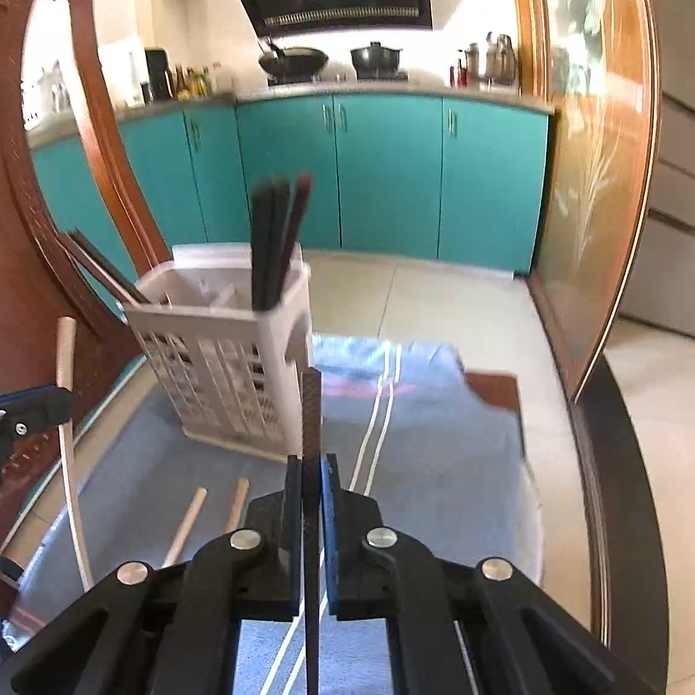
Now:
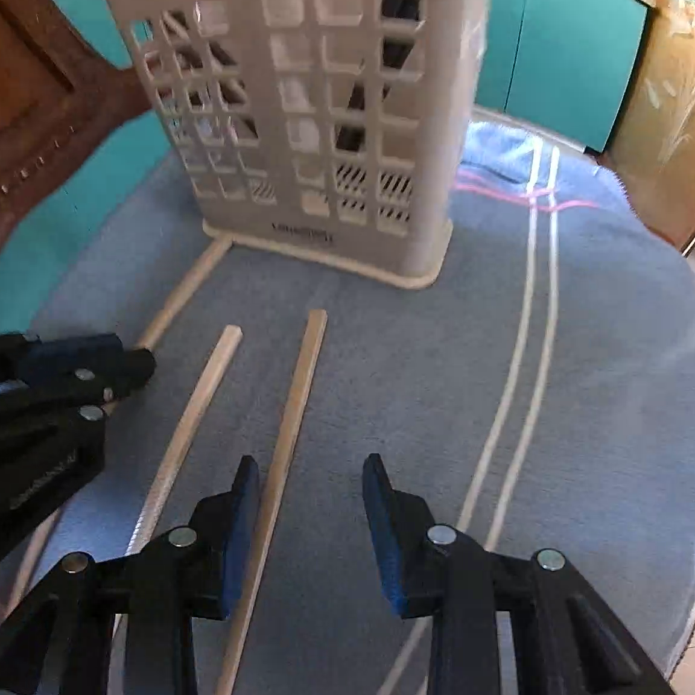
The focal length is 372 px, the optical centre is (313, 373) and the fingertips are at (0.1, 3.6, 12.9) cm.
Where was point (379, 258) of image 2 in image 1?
[274, 449]
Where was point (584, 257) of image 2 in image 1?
[404, 425]
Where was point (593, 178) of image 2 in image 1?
[428, 361]
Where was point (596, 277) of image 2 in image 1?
[408, 437]
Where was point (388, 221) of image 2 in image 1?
[272, 433]
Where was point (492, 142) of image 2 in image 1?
[360, 350]
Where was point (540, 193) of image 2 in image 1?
[386, 383]
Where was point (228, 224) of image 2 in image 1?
[197, 431]
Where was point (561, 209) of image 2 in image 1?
[395, 394]
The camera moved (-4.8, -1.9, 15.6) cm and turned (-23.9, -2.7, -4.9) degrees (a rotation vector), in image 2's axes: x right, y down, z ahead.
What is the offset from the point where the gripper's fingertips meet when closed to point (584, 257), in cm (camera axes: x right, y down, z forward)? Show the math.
Match in image 1: (404, 425)
Lens distortion: too large to triangulate
Estimated depth: about 15.8 cm
Right of the camera: about 15.0 cm
Down from the camera: about -6.4 cm
Offset = (right, down, depth) - fingertips = (15.0, -6.4, 15.8) - (0.1, 3.6, 12.9) = (14.9, -10.0, 2.9) cm
Would the fingertips close on that exact spot? no
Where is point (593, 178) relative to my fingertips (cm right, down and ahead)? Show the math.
Match in image 1: (428, 361)
Lens distortion: too large to triangulate
Estimated depth: about 17.4 cm
Right of the camera: about 19.3 cm
Down from the camera: about -13.5 cm
Offset = (right, down, depth) - fingertips = (19.3, -13.5, 17.4) - (0.1, 3.6, 12.9) = (19.2, -17.1, 4.5) cm
Would the fingertips close on that exact spot? no
